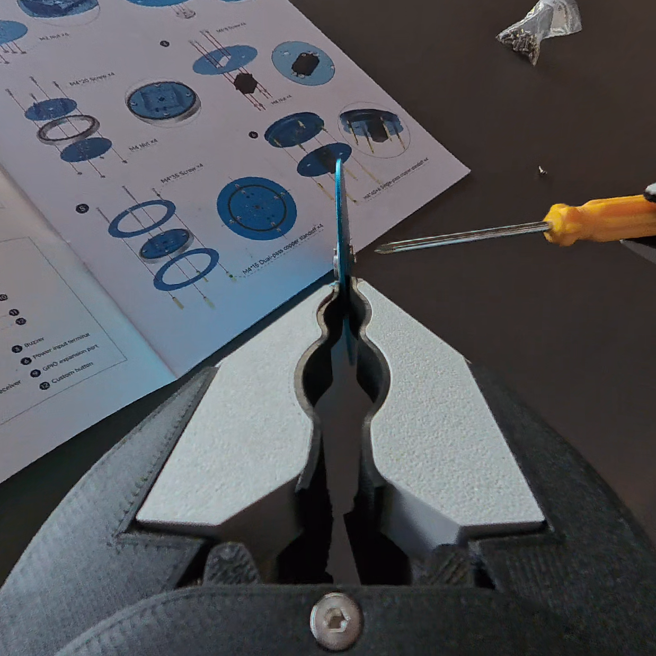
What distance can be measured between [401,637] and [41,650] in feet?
0.141

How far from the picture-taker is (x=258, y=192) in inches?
8.81

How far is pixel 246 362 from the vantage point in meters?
0.098

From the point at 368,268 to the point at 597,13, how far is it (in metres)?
0.390

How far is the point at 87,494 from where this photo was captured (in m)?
0.071

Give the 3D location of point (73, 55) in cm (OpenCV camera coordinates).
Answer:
(-13.4, -14.6, 23.4)

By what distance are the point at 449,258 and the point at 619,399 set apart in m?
0.116

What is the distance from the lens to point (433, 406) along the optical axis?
84 mm

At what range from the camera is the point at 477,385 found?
8.9 cm

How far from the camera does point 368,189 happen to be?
24.0 cm

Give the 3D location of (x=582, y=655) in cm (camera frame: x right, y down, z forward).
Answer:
(2.8, 3.6, 4.6)

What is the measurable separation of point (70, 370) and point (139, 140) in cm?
12.5

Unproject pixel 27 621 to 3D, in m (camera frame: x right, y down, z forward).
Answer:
(-0.037, 0.037, 0.056)

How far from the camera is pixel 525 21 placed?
0.323 metres

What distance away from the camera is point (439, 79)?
0.295 metres

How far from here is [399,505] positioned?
0.225 ft
